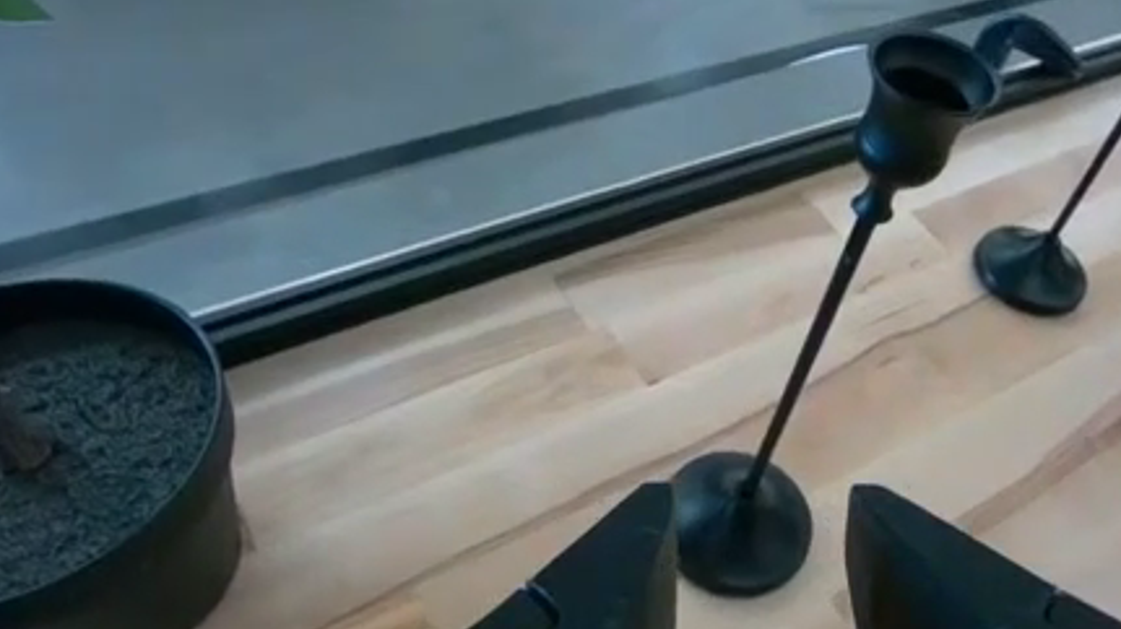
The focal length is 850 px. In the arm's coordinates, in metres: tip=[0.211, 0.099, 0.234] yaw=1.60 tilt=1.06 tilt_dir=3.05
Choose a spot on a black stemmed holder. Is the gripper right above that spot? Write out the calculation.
Black stemmed holder: pixel (737, 497)
Where the gripper would land: below the image
Offset right in the image ≈ 0.057 m
Offset up in the image ≈ 0.137 m
Image right, in the arm's axes = (cos(yaw), sin(yaw)) = (cos(1.60), sin(1.60)) = (-0.029, 1.000)
Image up, in the arm's axes = (-sin(yaw), cos(yaw)) = (-1.000, -0.029)
Move = offset right · image right + offset up · image up = 0.057 · (-0.029, 1.000) + 0.137 · (-1.000, -0.029) = (-0.139, 0.053) m
New position = tip + move = (0.211, 0.099) + (-0.139, 0.053) = (0.072, 0.152) m
Length of the move = √((-0.139)² + 0.053²) = 0.149 m
Lined up (within 0.02 m)? 0.149 ≥ 0.02, so no
